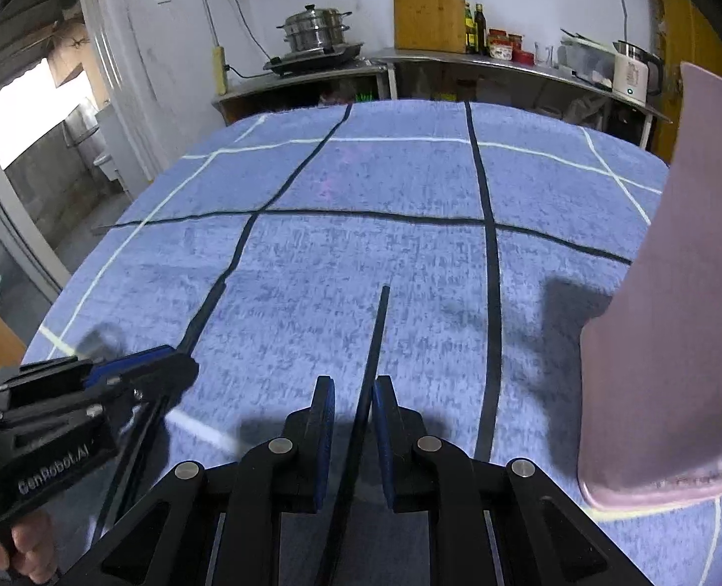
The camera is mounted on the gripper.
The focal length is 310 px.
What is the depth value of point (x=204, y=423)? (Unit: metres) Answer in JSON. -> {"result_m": 0.121}
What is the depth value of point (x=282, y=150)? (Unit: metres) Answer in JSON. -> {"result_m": 0.312}
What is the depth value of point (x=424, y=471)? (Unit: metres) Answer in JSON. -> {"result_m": 0.068}
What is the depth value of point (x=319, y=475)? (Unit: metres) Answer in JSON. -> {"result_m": 0.068}
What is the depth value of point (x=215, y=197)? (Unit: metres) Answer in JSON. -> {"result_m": 0.261}
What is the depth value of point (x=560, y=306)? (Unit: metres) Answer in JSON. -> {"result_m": 0.136}
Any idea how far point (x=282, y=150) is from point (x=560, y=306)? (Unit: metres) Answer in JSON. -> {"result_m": 0.309}
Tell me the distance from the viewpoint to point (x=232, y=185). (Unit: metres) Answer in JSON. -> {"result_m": 0.270}
